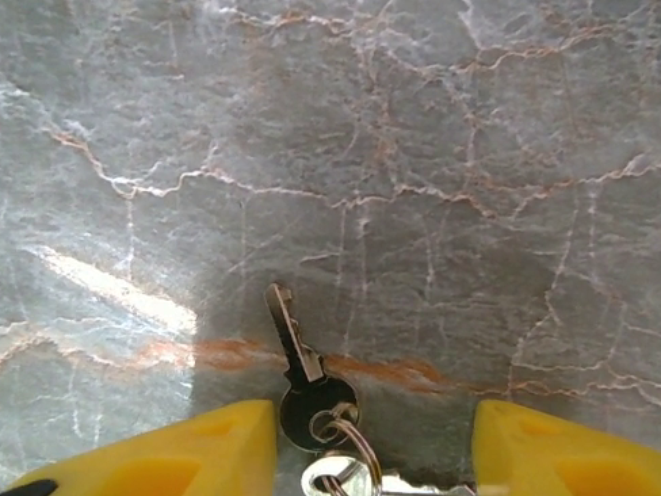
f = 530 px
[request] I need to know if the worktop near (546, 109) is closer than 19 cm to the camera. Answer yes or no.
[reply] yes
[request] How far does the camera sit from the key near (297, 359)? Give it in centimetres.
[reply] It's about 9.2 cm away.
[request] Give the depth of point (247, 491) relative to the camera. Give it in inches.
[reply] I'd say 3.1 in.
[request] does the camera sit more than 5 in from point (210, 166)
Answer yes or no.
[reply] no
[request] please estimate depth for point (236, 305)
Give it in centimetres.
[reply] 9.2 cm or so.
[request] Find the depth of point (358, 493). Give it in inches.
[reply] It's 3.9 in away.
